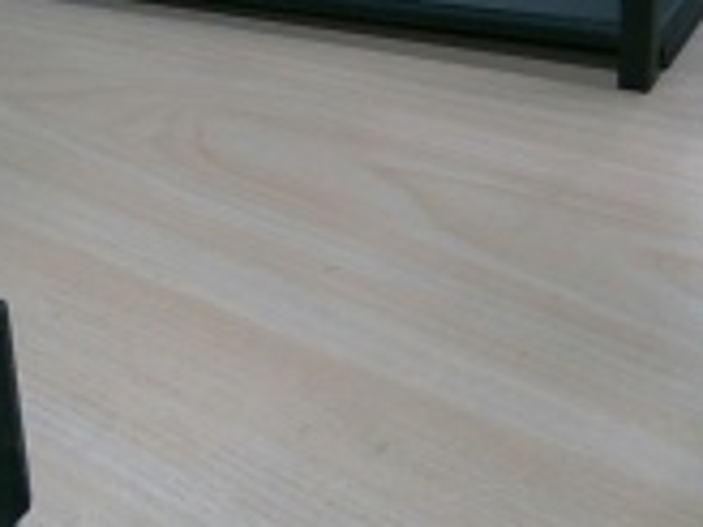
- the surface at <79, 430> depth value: 21 centimetres
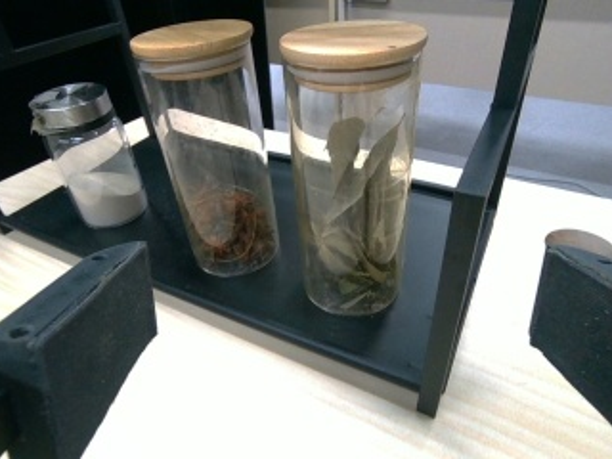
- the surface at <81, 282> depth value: 7 centimetres
